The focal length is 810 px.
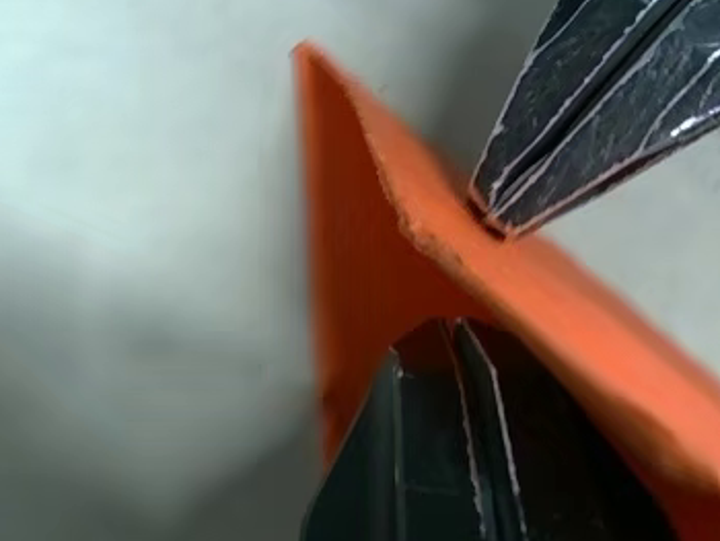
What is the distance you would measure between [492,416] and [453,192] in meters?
0.046

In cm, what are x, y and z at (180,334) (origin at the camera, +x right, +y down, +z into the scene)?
(-2.3, 0.8, 10.6)

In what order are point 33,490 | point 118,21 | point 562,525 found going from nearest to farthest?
point 562,525
point 33,490
point 118,21

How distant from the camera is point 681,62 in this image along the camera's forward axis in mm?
93

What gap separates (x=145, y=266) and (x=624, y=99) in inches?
2.54

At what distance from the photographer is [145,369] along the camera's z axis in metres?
0.102

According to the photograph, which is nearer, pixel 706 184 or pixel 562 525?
pixel 562 525

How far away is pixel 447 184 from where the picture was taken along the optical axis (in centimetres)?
11.1

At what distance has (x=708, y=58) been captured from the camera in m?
0.092

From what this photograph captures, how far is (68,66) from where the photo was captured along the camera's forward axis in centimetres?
12.2

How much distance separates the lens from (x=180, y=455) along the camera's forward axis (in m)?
0.098

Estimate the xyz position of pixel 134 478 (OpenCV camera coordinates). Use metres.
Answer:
(-0.026, 0.024, 0.095)

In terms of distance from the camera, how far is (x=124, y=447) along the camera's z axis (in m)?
0.097

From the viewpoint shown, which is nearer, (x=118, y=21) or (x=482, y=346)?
(x=482, y=346)

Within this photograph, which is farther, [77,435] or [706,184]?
[706,184]

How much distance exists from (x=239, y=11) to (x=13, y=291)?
5.8 cm

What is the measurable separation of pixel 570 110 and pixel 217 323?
0.053 m

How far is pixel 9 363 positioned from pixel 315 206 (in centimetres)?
4.5

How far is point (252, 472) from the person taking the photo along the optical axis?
0.098 m

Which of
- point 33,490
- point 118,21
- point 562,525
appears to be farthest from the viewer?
point 118,21

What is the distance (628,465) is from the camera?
0.243 ft

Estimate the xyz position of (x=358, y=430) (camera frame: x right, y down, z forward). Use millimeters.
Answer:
(0, 14, 72)
